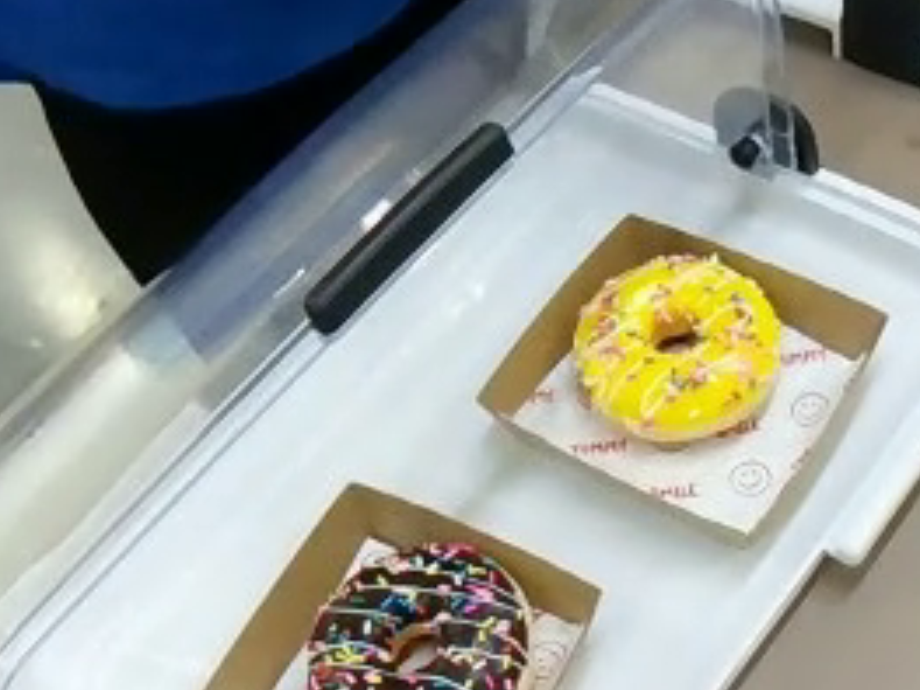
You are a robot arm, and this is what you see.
Query: Which direction, left or right, in the image should the yellow donut near column 673, row 348 be carried to place it onto the chocolate donut near column 442, row 600? Answer in JSON.
Result: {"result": "left"}
Query: After releasing the chocolate donut near column 442, row 600, which way in the camera image should the wrist move to get to the yellow donut near column 673, row 348, right or left? Answer in JSON.
Result: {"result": "right"}
